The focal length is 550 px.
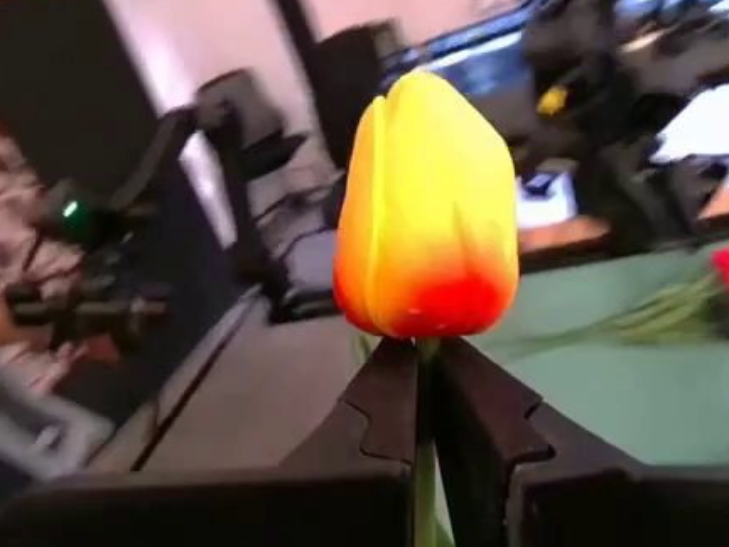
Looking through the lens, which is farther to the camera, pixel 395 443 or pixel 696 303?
pixel 696 303

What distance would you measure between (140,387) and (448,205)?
279.2 centimetres

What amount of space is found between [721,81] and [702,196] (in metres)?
0.704

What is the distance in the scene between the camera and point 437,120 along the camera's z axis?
9.9 centimetres

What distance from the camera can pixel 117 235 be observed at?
0.767 m

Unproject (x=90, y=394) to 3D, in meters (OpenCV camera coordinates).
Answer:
(-1.177, 0.519, 2.392)

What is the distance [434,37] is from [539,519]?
345.8 cm

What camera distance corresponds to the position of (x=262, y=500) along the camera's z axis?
3.5 cm

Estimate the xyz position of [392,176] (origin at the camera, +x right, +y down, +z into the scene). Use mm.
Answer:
(5, -17, 97)

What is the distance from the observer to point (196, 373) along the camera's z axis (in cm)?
273.4

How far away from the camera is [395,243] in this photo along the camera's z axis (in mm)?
94

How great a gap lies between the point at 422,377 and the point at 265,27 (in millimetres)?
3899

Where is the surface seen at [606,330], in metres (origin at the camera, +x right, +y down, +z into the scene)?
(0.310, 0.072, 0.690)

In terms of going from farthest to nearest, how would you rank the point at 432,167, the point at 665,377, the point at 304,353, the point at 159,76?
the point at 159,76
the point at 304,353
the point at 665,377
the point at 432,167

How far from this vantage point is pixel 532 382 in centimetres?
66.7

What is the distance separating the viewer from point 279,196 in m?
4.084

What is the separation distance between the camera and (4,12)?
6.922 ft

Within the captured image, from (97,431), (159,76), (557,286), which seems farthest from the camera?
(159,76)

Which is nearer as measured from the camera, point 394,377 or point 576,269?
point 394,377

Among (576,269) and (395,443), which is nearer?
(395,443)

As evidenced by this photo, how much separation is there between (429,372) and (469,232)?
0.98 inches

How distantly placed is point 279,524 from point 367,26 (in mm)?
2543

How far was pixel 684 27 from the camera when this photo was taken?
1.118 metres
